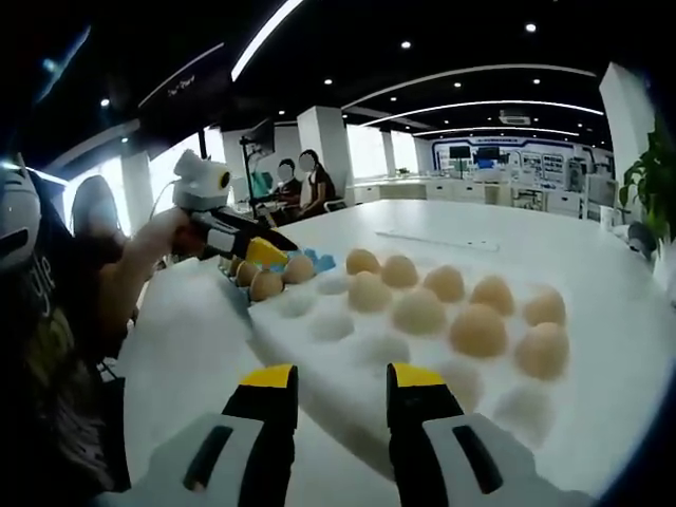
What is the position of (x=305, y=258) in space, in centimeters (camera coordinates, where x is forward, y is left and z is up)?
(27.8, 4.5, 0.3)

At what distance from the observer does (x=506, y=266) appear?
277 mm

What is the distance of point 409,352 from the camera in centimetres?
13.8

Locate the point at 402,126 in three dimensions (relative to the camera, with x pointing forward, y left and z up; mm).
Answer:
(5287, -1728, 3795)

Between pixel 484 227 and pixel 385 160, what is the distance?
578.9 cm

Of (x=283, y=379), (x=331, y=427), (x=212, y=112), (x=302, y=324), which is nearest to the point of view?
(x=283, y=379)

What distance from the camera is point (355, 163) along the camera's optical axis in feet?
17.20

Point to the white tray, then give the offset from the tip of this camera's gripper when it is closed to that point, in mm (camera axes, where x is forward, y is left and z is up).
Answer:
(349, 370), offset (7, 6, -17)

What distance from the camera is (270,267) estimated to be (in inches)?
10.02

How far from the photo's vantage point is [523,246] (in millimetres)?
337

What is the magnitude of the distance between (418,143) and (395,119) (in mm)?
945

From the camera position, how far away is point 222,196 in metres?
0.26

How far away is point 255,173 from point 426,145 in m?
5.55

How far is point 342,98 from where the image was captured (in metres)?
3.71

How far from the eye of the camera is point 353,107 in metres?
4.46

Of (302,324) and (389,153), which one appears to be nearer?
(302,324)

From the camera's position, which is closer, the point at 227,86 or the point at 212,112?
the point at 227,86

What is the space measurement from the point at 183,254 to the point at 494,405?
36.8 cm
